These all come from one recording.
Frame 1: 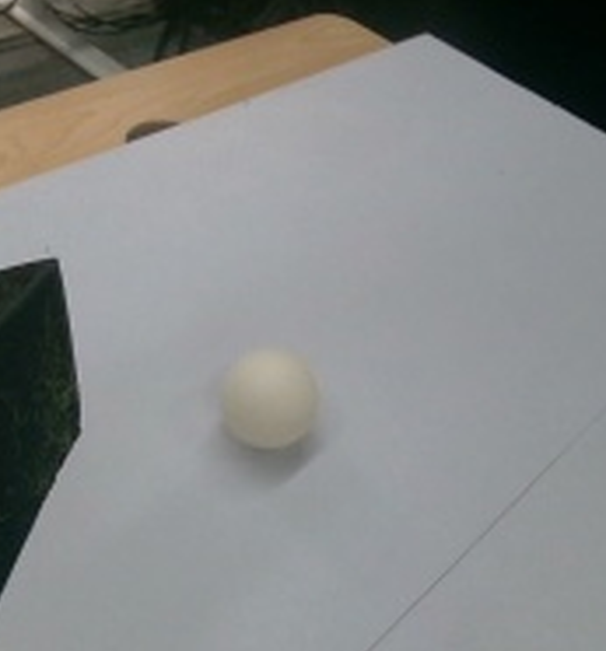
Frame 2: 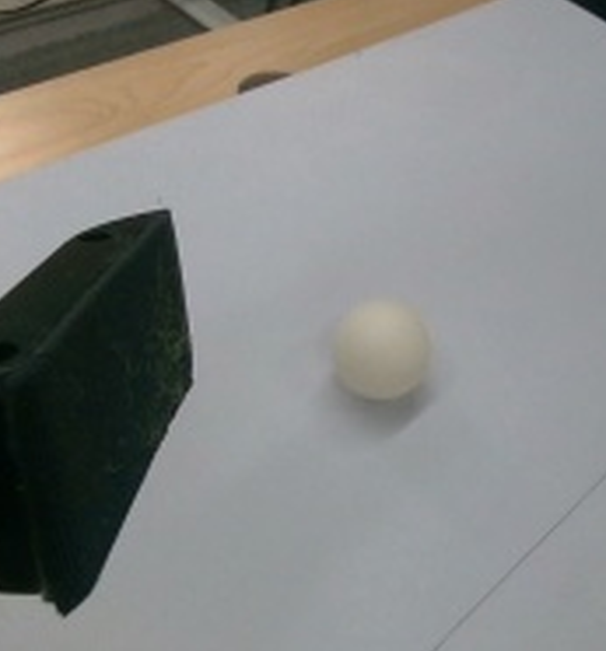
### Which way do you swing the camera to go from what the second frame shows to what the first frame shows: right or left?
right

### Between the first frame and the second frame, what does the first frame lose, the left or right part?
left

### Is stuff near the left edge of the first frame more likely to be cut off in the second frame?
no

